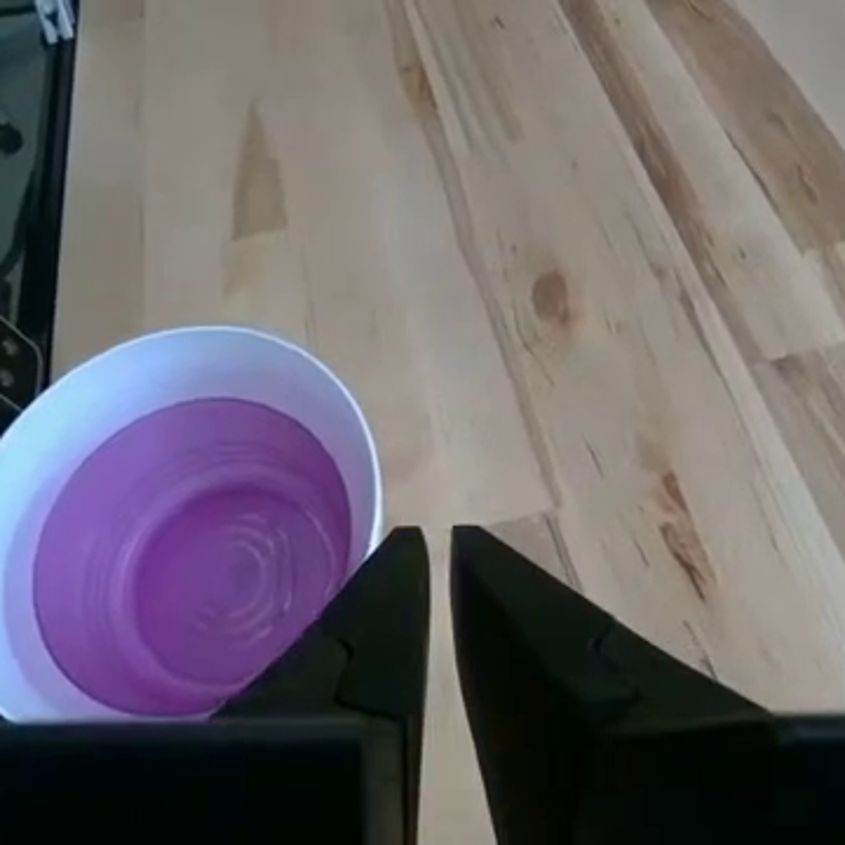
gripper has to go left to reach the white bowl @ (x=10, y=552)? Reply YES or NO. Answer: YES
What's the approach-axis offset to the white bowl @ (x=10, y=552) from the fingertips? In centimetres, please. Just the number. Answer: 15.3
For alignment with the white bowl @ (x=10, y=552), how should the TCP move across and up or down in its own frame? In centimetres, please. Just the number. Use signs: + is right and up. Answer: (-14.5, -8.7)
